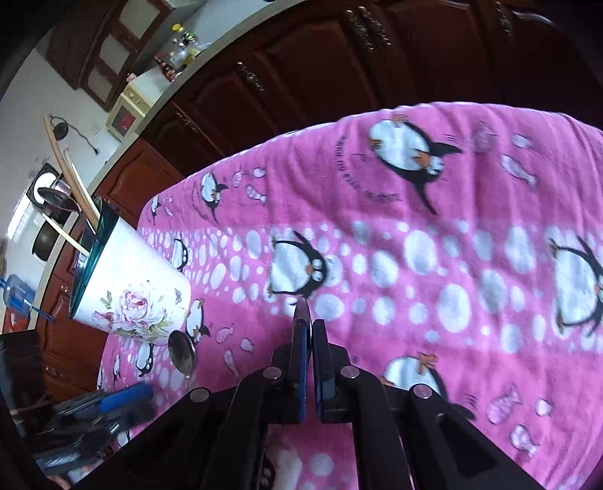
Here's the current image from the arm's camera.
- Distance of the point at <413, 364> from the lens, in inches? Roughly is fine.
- About 4 in.
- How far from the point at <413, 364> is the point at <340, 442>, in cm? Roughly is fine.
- Somewhere around 6 cm.
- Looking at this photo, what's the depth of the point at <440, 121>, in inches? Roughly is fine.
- 4 in or so.
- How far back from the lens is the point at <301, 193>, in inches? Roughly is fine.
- Looks like 6 in.
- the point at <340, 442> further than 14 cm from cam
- No.
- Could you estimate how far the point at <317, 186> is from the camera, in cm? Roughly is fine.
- 15 cm, roughly.
